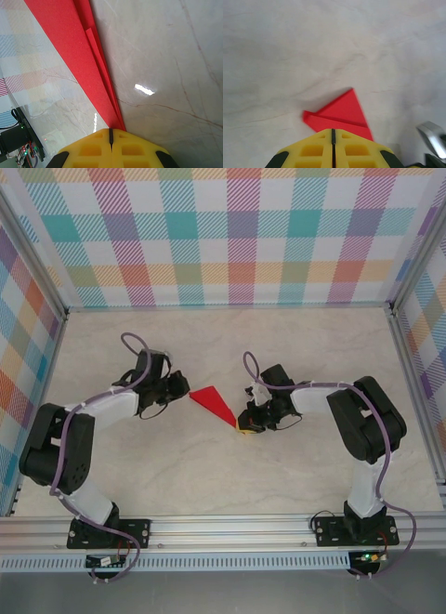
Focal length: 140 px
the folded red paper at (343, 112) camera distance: 175 mm
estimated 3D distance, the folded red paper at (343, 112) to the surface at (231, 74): 124 mm
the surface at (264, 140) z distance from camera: 126 mm
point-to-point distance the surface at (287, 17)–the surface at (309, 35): 29 mm
